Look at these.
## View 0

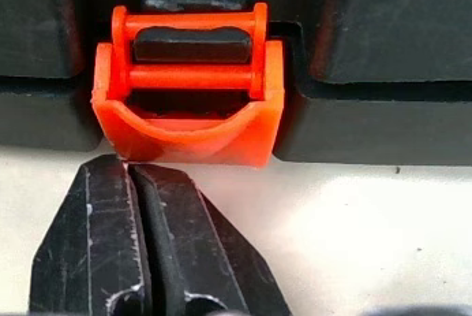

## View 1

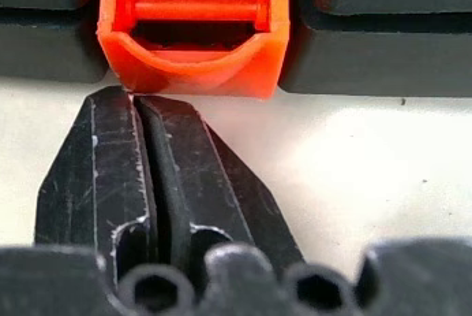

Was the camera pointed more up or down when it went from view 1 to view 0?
up
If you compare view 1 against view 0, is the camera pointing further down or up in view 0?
up
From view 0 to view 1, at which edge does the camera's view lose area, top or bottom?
top
